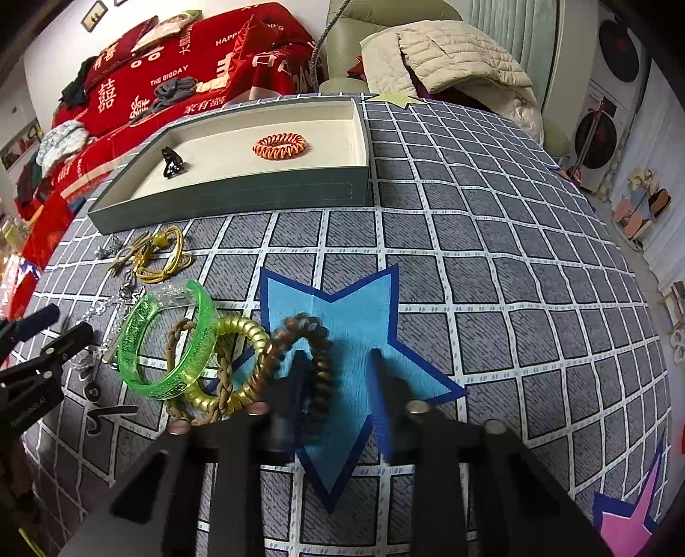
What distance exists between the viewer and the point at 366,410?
0.117m

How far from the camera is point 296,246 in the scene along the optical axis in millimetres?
175

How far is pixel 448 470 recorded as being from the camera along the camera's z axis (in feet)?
0.159

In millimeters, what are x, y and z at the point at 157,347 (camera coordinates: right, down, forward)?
(-112, 34, 136)

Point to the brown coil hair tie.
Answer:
(319, 364)

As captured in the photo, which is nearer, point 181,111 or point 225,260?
point 225,260

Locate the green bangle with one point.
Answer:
(171, 343)

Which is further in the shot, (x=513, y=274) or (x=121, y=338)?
(x=513, y=274)

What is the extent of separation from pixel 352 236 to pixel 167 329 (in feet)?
0.454

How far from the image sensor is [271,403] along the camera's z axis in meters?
0.078

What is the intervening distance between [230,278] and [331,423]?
0.358ft

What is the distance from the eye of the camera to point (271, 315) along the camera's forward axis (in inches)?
5.77

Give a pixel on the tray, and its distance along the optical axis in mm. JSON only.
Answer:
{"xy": [231, 197], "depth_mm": 185}

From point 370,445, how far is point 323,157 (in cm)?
24.9

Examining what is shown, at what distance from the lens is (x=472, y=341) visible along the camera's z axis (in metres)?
0.133

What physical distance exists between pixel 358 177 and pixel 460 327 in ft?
0.397

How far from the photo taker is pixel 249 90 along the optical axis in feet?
2.353

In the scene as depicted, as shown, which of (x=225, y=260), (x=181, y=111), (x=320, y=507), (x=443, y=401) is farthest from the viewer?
(x=181, y=111)

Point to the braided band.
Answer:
[223, 377]

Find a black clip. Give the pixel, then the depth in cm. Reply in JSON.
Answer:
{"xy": [171, 163], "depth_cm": 24.7}

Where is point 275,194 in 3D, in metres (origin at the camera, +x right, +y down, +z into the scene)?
(-0.044, -0.074, 0.185)

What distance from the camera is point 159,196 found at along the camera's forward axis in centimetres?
17.6

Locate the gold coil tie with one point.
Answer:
(240, 364)
